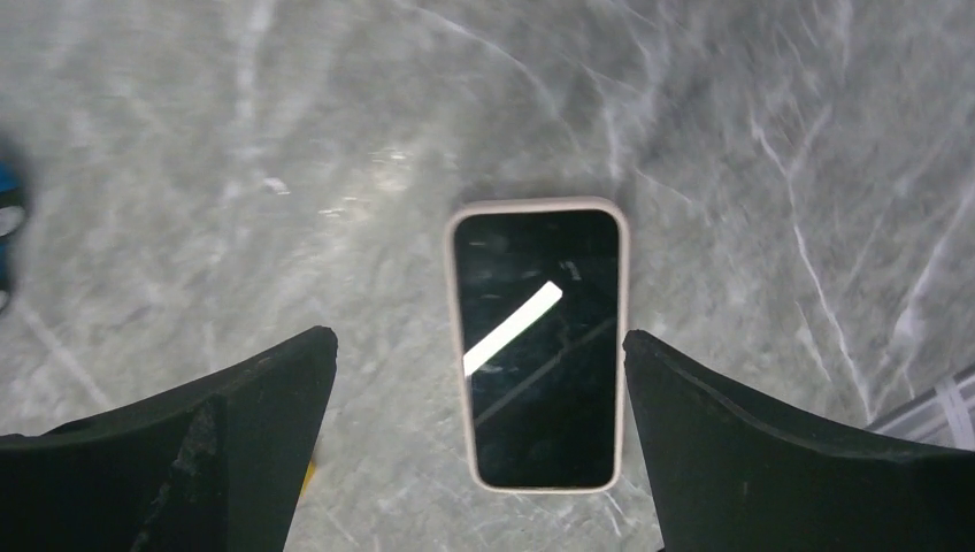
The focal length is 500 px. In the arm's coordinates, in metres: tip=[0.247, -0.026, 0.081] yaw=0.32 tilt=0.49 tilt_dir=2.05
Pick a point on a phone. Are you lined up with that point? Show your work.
Phone: pixel (536, 250)
Going straight down, the gripper lands at: (497, 259)
Error right in the image ≈ 0.016 m
Error up in the image ≈ 0.004 m
Image right, in the arm's axes = (cos(yaw), sin(yaw)) = (cos(0.32), sin(0.32)) = (0.949, 0.315)
Image up, in the arm's axes = (-sin(yaw), cos(yaw)) = (-0.315, 0.949)
Move = error right · image right + error up · image up = 0.016 · (0.949, 0.315) + 0.004 · (-0.315, 0.949) = (0.014, 0.009) m
Goal = tip + move = (0.247, -0.026) + (0.014, 0.009) = (0.261, -0.017) m
Length of the move = √(0.014² + 0.009²) = 0.017 m
Lined up (within 0.02 m)? 0.017 < 0.02, so yes
